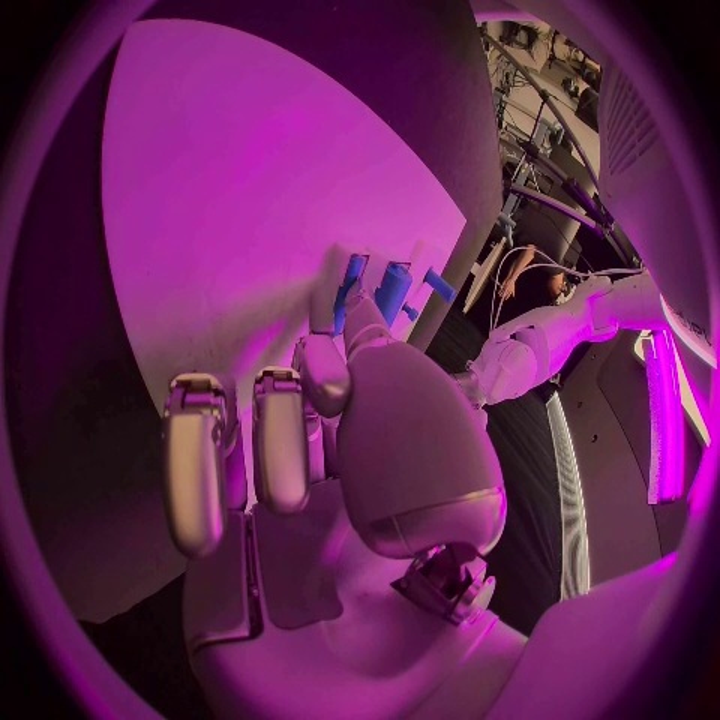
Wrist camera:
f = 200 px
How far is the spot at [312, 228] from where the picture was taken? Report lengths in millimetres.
98 mm
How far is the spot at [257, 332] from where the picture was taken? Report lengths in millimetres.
108 mm
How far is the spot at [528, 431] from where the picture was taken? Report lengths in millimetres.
1414 mm
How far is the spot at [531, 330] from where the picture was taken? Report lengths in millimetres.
282 mm
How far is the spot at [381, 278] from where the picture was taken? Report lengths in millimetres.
148 mm
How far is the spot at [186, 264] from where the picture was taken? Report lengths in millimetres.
60 mm
